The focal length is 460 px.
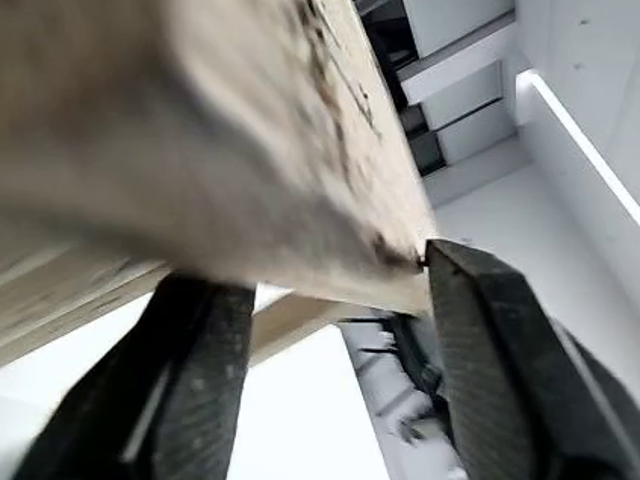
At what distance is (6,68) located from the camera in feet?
0.153

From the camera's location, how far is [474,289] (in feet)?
0.228

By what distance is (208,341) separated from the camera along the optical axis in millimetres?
69

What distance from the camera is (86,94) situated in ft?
0.149

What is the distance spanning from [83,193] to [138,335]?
0.074 ft

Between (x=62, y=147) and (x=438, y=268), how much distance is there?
62 millimetres

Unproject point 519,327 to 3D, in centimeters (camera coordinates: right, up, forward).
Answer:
(2.7, -1.2, 6.3)

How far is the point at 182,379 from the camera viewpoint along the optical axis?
62 millimetres

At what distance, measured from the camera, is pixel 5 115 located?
0.153 ft

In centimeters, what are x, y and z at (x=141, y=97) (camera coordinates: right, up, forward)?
(-1.8, 1.4, 4.6)

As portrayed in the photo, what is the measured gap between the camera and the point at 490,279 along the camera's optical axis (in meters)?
0.071

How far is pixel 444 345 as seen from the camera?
83 mm

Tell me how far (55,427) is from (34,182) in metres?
0.030

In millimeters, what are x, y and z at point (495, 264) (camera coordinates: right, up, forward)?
(29, -4, 76)

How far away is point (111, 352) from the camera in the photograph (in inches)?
2.52
